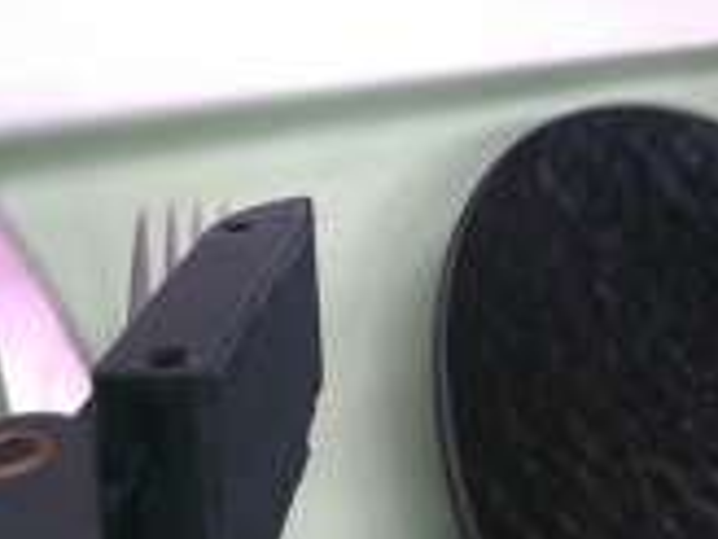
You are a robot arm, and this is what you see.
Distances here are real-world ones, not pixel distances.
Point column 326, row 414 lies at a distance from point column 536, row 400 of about 5 centimetres.
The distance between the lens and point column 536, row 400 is 21 centimetres.
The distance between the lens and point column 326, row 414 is 20 centimetres.
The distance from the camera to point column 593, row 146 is 25 centimetres.
